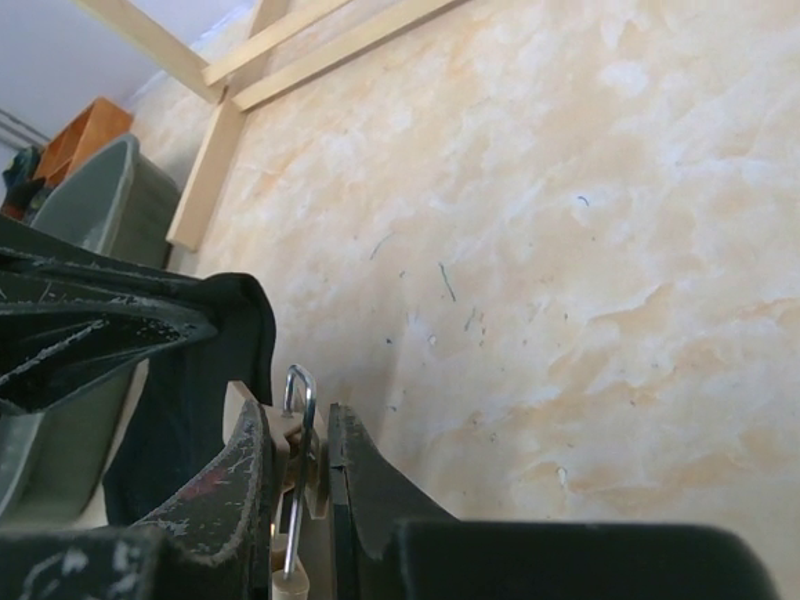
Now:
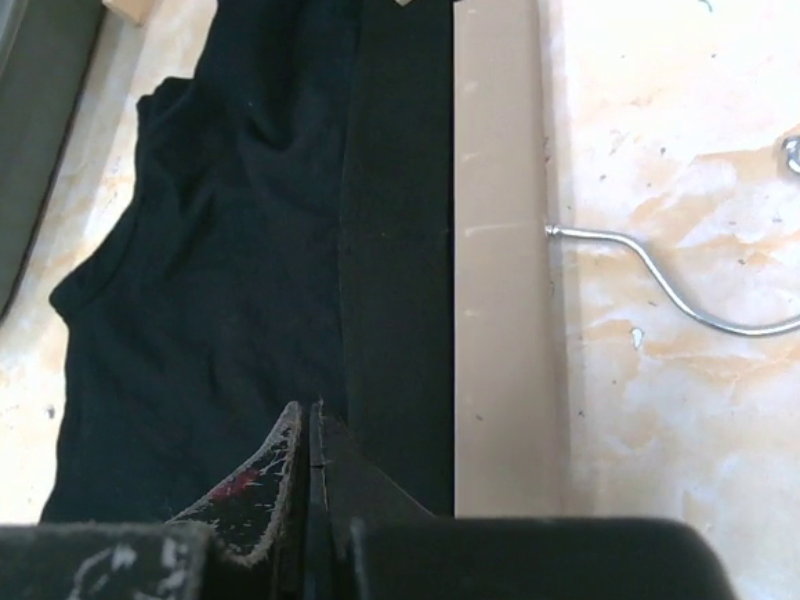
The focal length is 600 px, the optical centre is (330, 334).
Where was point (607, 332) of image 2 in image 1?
[539, 473]
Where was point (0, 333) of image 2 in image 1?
[87, 513]
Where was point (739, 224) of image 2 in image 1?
[627, 371]
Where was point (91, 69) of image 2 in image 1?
hidden
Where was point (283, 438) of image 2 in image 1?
on the gripper
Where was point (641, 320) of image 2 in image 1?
[564, 460]
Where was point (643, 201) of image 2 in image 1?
[556, 358]
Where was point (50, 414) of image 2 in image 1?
hidden
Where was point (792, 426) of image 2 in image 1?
hidden
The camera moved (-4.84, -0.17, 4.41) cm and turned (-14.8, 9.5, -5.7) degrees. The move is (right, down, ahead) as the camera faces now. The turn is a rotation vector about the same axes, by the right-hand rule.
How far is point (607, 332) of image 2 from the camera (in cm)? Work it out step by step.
Match in image 1: (539, 473)
Lens distortion: small
Corrected for the turn = (539, 473) rotated by (14.8, -9.5, 5.7) degrees = (422, 327)
Parallax in x = 422 - 607 = -185 px
Pixels from centre = 422 - 330 = 92 px
Depth = (focal length * move right - pixels from centre * move ahead) / parallax = (600 * (-4.84) - 92 * 4.41) / (-185) = (-2904 - 405.72) / (-185) = -3309.72 / (-185) = 17.9 cm
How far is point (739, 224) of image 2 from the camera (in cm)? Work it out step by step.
Match in image 1: (627, 371)
Lens distortion: small
Corrected for the turn = (627, 371) rotated by (14.8, -9.5, 5.7) degrees = (517, 240)
Parallax in x = 517 - 739 = -222 px
Pixels from centre = 517 - 330 = 187 px
Depth = (focal length * move right - pixels from centre * move ahead) / parallax = (600 * (-4.84) - 187 * 4.41) / (-222) = (-2904 - 824.67) / (-222) = -3728.67 / (-222) = 16.8 cm
